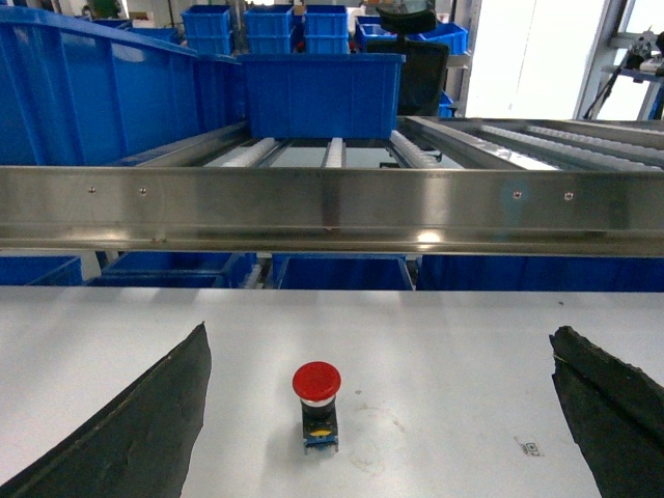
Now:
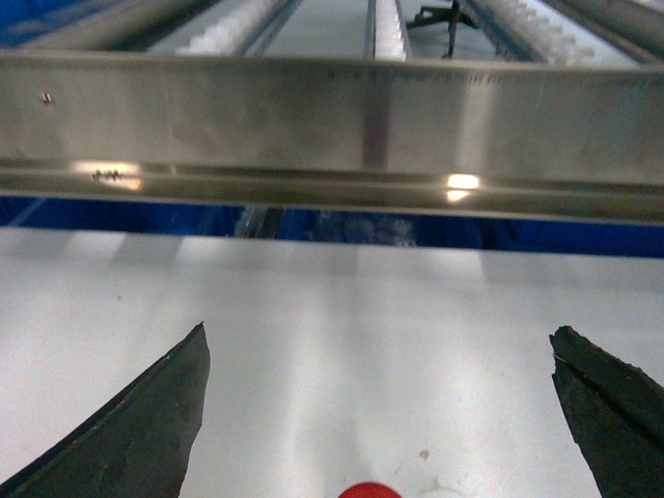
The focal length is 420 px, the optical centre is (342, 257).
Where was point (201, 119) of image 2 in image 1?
[226, 199]
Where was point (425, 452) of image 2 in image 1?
[359, 391]
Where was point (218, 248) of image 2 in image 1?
[224, 293]
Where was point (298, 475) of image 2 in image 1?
[277, 405]
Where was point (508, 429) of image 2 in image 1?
[411, 378]
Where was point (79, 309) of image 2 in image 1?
[128, 328]
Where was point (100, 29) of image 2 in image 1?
[164, 161]
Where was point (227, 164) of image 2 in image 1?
[238, 225]
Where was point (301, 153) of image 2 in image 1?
[280, 217]
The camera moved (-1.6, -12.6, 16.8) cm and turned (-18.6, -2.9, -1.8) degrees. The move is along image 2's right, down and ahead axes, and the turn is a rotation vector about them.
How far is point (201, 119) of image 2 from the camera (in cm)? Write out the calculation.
Same point in image 1: (226, 199)
Lens distortion: small
Without the rotation = (226, 199) rotated by (18.6, 2.9, 1.8) degrees = (242, 46)
Disparity in y = 46 − 119 = -73 px
Pixels from centre = 46 − 257 = -211 px
Depth = (focal length × move down − pixels from centre × move ahead) / disparity = (420 × (-12.6) − (-211) × 16.8) / (-73) = (-5292 − (-3544.8)) / (-73) = -1747.2 / (-73) = 23.9 cm
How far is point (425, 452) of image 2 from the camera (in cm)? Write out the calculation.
Same point in image 1: (359, 391)
Lens distortion: small
Without the rotation = (359, 391) rotated by (18.6, 2.9, 1.8) degrees = (377, 251)
Disparity in y = 251 − 452 = -201 px
Pixels from centre = 251 − 257 = -6 px
Depth = (focal length × move down − pixels from centre × move ahead) / disparity = (420 × (-12.6) − (-6) × 16.8) / (-201) = (-5292 − (-100.8)) / (-201) = -5191.2 / (-201) = 25.8 cm
